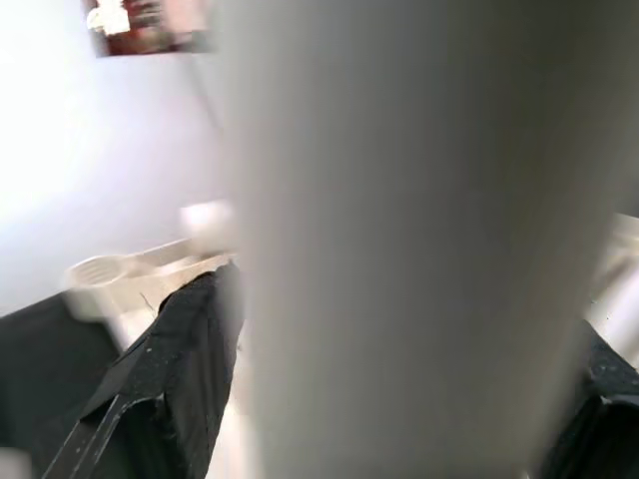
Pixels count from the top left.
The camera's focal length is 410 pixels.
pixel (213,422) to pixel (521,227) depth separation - 3.9cm
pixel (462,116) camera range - 3.5cm
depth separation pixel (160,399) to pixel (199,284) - 2.4cm
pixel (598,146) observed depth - 3.7cm
